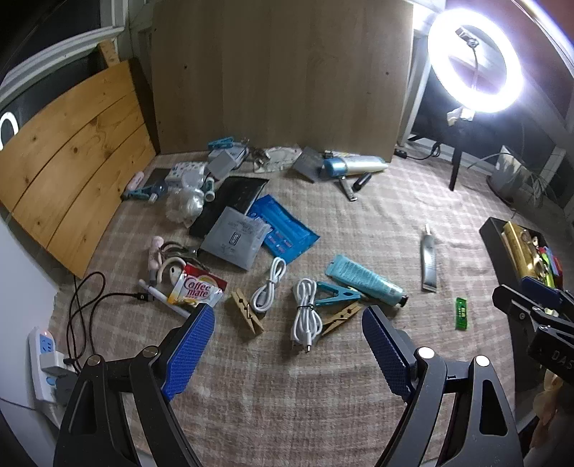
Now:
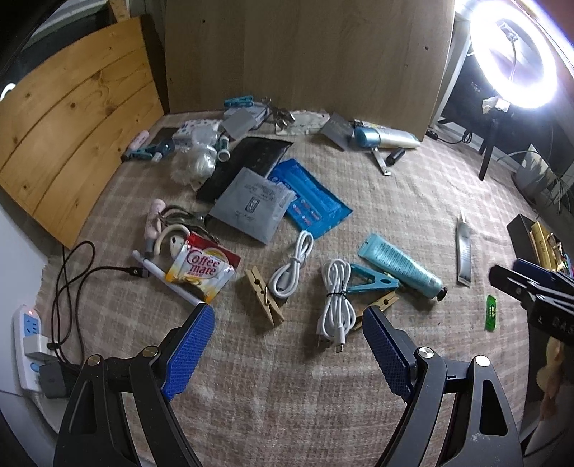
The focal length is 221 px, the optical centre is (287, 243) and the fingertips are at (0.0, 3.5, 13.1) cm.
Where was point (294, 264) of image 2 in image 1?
[269, 285]
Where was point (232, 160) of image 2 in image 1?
[217, 200]
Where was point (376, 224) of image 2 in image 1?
[342, 246]
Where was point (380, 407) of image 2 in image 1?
[352, 401]
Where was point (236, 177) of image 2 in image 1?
[220, 215]
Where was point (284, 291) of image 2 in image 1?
[262, 307]
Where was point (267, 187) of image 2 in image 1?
[247, 223]
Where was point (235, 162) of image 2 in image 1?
[220, 202]
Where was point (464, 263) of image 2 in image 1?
[429, 271]
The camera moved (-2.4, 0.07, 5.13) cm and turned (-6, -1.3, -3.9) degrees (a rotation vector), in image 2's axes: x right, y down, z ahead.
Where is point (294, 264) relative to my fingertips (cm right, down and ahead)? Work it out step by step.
In image 1: (269, 285)
Lens distortion: small
Corrected for the turn = (269, 285) rotated by (6, 1.3, 3.9) degrees = (272, 260)
Shift in x = 272 − 294 = -22 px
Pixels from centre = 272 − 287 = -15 px
Depth = (focal length × move right − pixels from centre × move ahead) / shift = (221 × (-2.4) − (-15) × 5.13) / (-22) = (-530.4 − (-76.95)) / (-22) = -453.45 / (-22) = 20.6 cm
Right of the camera = (x − centre x) × depth / focal length = (294 − 287) × 20.6 / 221 = 0.7 cm
Down from the camera = (y − centre y) × depth / focal length = (264 − 243) × 20.6 / 221 = 2.0 cm
Offset = (right, down, depth) − fingertips = (0.7, 2.0, 20.6) − (0.0, 3.5, 13.1) = (0.7, -1.5, 7.5) cm
Would the fingertips close on that exact spot? no
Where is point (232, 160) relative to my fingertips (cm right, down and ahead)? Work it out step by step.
In image 1: (217, 200)
Lens distortion: too large to triangulate
Depth by eye ≈ 27.8 cm
Right of the camera ≈ -7.4 cm
Down from the camera ≈ -11.1 cm
Offset = (right, down, depth) − fingertips = (-7.4, -11.1, 27.8) − (0.0, 3.5, 13.1) = (-7.4, -14.6, 14.7) cm
Would the fingertips close on that exact spot? no
